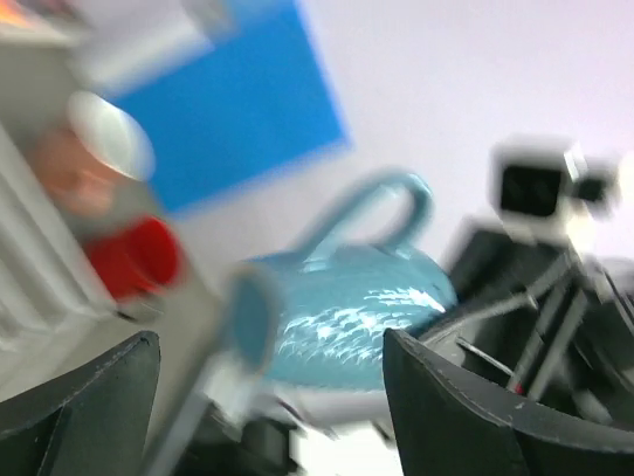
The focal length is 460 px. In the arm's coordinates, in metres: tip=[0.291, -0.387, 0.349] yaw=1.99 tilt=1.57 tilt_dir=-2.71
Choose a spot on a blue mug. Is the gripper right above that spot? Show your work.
Blue mug: at (342, 292)
Spot straight below the gripper: left of the image
Error right in the image ≈ 0.031 m
Error up in the image ≈ 0.035 m
Image right, in the arm's axes = (cos(yaw), sin(yaw)) = (cos(1.99), sin(1.99)) = (-0.407, 0.913)
Image up, in the arm's axes = (-sin(yaw), cos(yaw)) = (-0.913, -0.407)
Move = error right · image right + error up · image up = 0.031 · (-0.407, 0.913) + 0.035 · (-0.913, -0.407) = (-0.045, 0.014) m
Target = tip + move = (0.291, -0.387) + (-0.045, 0.014) = (0.246, -0.373) m
Length of the move = √((-0.045)² + 0.014²) = 0.047 m
Lined up (within 0.02 m)? 0.047 ≥ 0.02, so no
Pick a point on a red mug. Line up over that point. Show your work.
Red mug: at (149, 256)
Spot straight below the gripper: left of the image
Error right in the image ≈ 0.148 m
Error up in the image ≈ 0.286 m
Image right, in the arm's axes = (cos(yaw), sin(yaw)) = (cos(1.99), sin(1.99)) = (-0.407, 0.913)
Image up, in the arm's axes = (-sin(yaw), cos(yaw)) = (-0.913, -0.407)
Move = error right · image right + error up · image up = 0.148 · (-0.407, 0.913) + 0.286 · (-0.913, -0.407) = (-0.321, 0.019) m
Target = tip + move = (0.291, -0.387) + (-0.321, 0.019) = (-0.030, -0.368) m
Length of the move = √((-0.321)² + 0.019²) = 0.322 m
Lined up before moving (within 0.02 m)? 0.322 ≥ 0.02, so no
